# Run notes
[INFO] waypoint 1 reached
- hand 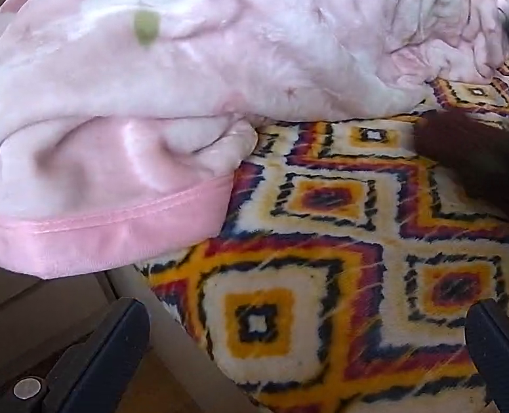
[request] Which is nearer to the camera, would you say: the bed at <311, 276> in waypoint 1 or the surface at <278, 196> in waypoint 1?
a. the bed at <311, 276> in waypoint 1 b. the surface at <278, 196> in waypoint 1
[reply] a. the bed at <311, 276> in waypoint 1
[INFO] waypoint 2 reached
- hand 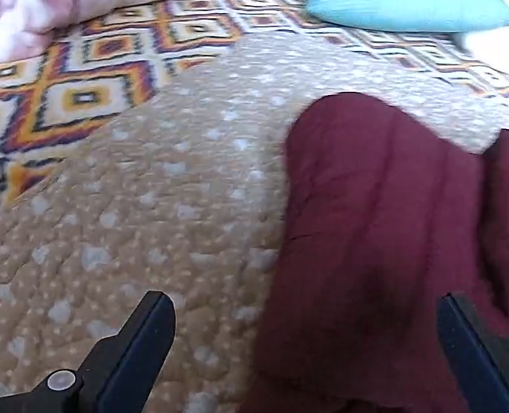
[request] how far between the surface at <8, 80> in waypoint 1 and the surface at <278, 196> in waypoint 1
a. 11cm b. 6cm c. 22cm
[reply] c. 22cm
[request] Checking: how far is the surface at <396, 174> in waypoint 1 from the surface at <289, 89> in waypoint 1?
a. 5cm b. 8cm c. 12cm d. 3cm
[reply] c. 12cm
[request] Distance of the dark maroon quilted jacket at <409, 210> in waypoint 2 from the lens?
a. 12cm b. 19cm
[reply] b. 19cm
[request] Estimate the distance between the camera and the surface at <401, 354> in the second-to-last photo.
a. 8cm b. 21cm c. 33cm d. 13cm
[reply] b. 21cm
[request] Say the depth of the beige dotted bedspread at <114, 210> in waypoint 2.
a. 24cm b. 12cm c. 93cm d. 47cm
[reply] a. 24cm
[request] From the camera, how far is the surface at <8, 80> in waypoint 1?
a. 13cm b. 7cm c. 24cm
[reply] c. 24cm
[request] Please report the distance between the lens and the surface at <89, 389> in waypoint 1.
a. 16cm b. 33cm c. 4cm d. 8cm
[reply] d. 8cm
